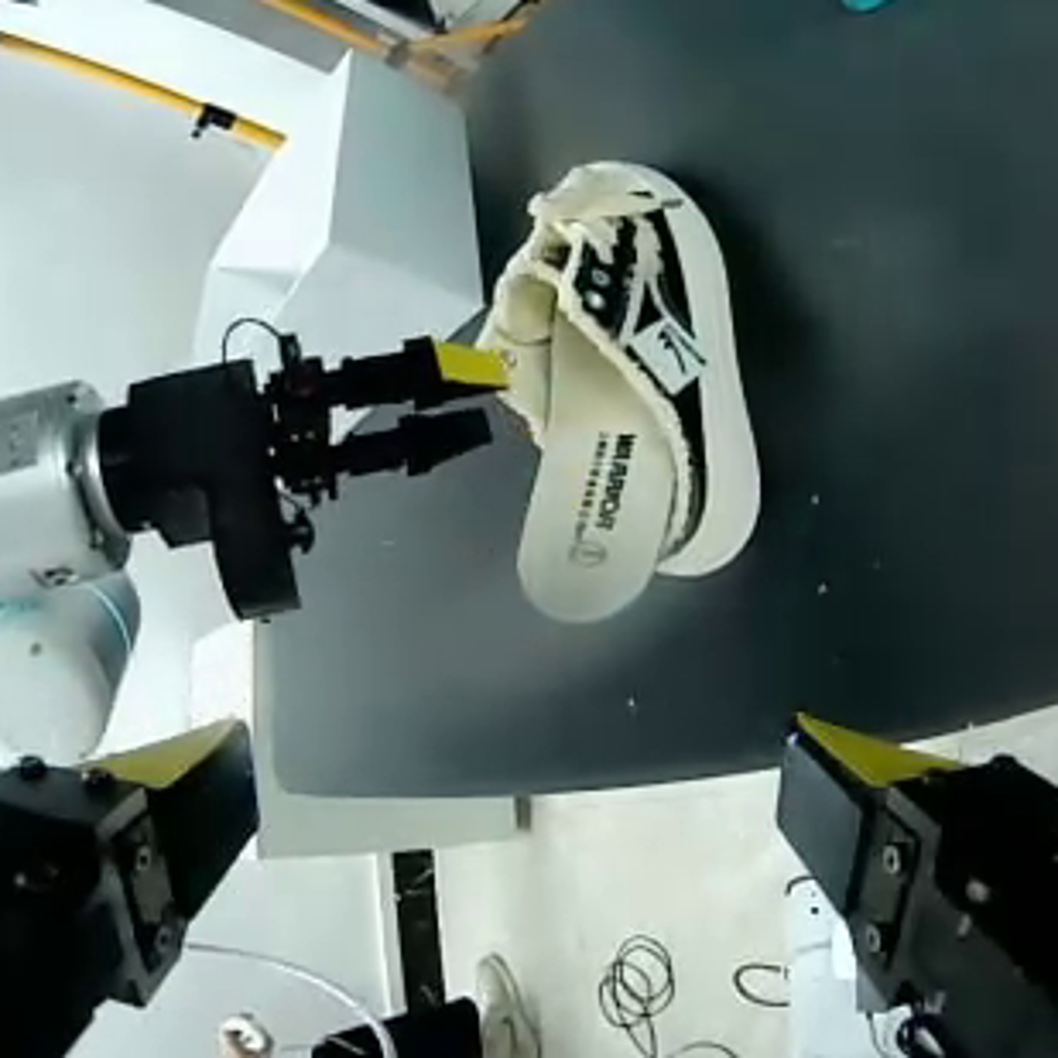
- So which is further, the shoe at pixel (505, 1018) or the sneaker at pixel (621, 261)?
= shoe
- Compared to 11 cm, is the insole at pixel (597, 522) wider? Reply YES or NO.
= NO.
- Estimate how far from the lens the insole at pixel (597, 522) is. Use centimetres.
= 31.7
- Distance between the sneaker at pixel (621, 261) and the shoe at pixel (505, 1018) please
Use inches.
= 61.1
